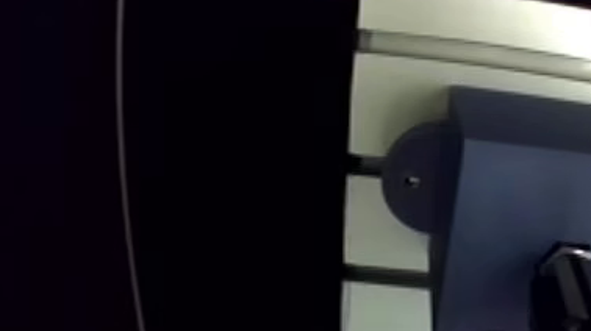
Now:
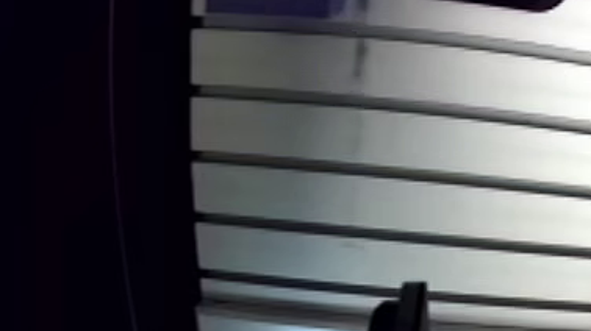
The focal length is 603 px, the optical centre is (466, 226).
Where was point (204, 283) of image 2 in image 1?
out of view
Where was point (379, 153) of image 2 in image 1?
out of view
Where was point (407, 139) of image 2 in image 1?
out of view
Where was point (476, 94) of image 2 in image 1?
out of view
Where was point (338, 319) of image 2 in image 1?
out of view
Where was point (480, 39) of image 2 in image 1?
out of view
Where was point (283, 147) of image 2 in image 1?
out of view
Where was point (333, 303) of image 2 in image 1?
out of view
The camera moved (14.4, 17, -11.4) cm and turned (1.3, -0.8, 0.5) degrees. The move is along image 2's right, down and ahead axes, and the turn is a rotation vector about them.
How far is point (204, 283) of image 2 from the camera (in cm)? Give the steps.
Same point in image 1: out of view, so can't triangulate
Estimated depth ≈ 46.0 cm
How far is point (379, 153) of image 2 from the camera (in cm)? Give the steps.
Same point in image 1: out of view, so can't triangulate
Estimated depth ≈ 42.5 cm
